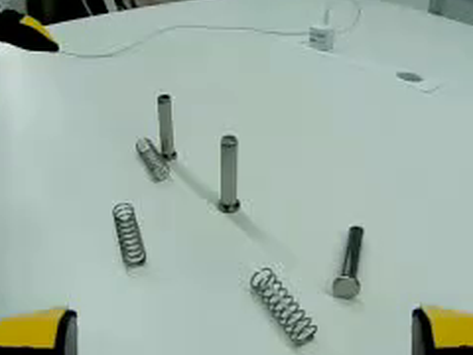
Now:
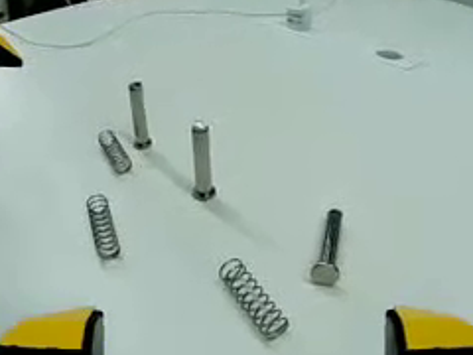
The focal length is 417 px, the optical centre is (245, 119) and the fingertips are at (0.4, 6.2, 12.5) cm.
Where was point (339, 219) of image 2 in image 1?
[360, 235]
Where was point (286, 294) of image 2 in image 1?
[310, 305]
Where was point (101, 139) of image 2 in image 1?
[138, 145]
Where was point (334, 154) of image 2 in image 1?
[354, 172]
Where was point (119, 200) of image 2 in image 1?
[145, 209]
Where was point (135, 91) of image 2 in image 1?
[162, 103]
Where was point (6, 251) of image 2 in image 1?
[29, 254]
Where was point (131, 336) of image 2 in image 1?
[154, 341]
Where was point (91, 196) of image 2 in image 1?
[117, 204]
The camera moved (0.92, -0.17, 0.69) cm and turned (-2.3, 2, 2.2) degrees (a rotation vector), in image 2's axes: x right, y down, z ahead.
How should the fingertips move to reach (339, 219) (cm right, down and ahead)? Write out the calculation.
In image 1: (360, 235)
Lens distortion: small
With the camera's turn undone = (360, 235) rotated by (2.3, -2, -2.2) degrees = (347, 212)
Parallax in x = 347 - 339 = 8 px, too small to triangulate
Depth ≈ 26.1 cm
Right of the camera ≈ 6.1 cm
Down from the camera ≈ 6.5 cm
From the fingertips = (right, down, depth) - fingertips = (6.1, 6.5, 26.1) - (0.4, 6.2, 12.5) = (5.7, 0.3, 13.6) cm
Is that point where the fingertips would close? no
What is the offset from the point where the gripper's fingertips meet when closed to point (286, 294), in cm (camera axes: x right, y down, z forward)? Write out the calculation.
In image 1: (310, 305)
Lens distortion: too large to triangulate
Depth ≈ 22.0 cm
Right of the camera ≈ 2.3 cm
Down from the camera ≈ 9.9 cm
From the fingertips = (right, down, depth) - fingertips = (2.3, 9.9, 22.0) - (0.4, 6.2, 12.5) = (1.9, 3.7, 9.5) cm
Is that point where the fingertips would close? no
